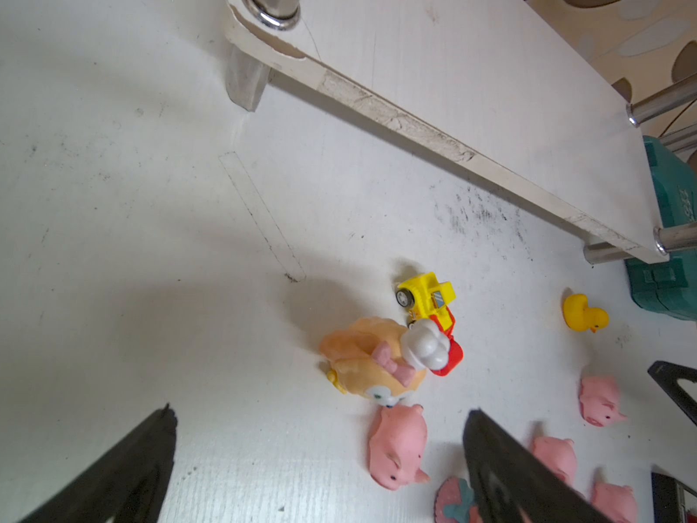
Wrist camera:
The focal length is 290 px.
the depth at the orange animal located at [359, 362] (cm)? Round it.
15 cm

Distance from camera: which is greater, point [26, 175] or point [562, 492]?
point [26, 175]

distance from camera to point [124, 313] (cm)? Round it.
13 cm

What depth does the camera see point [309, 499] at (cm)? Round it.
17 cm

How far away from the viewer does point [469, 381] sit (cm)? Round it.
25 cm

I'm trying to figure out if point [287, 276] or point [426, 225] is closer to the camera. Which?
point [287, 276]

